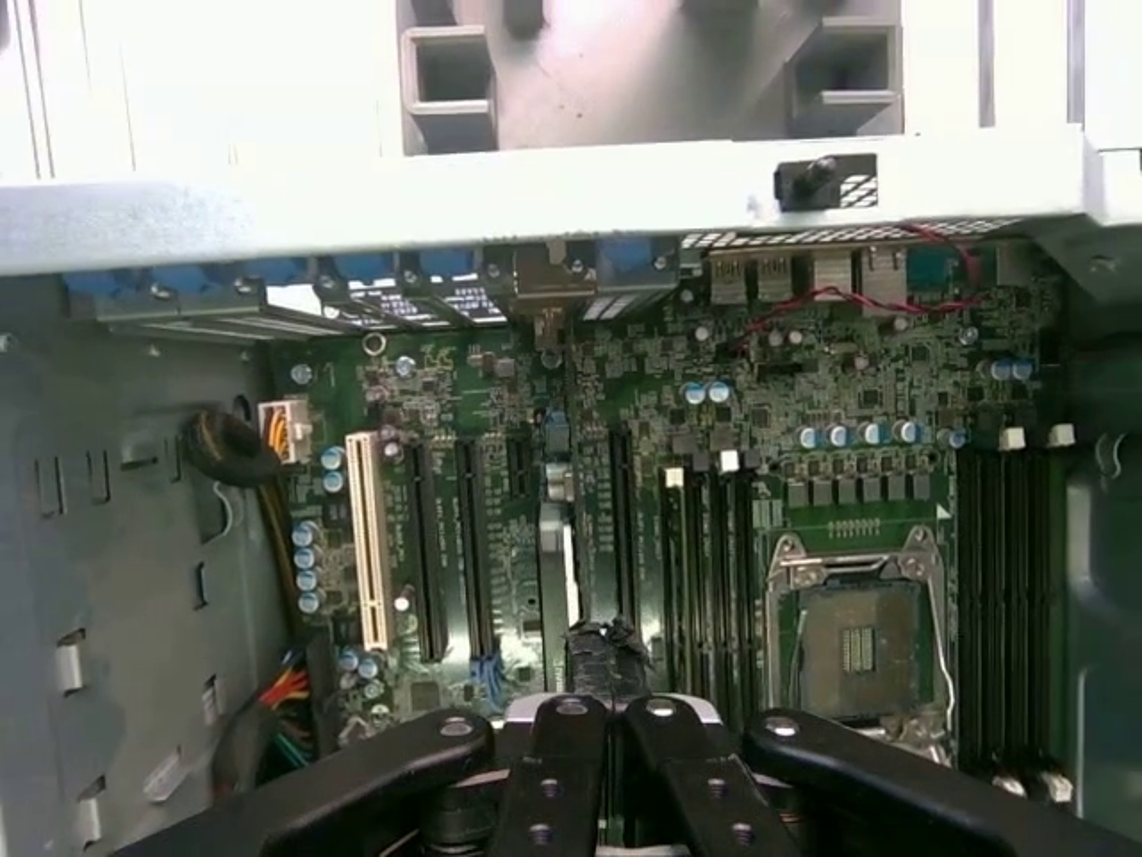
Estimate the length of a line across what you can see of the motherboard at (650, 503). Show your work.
Real size ~ 27.4 cm
Edges: (293, 518), (958, 491)
Size in pixels = sqrt((958 - 293)**2 + (518 - 491)**2) = 666 px
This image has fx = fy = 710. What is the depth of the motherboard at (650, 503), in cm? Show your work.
Depth = focal length * real size / size in pixels = 710 * 27.4 / 666 = 29.2 cm
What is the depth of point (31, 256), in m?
0.129
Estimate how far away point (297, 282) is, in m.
0.168
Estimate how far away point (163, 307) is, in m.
0.171
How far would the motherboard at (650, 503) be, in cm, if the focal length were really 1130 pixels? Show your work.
Depth = focal length * real size / size in pixels = 1130 * 27.4 / 666 = 46.5 cm
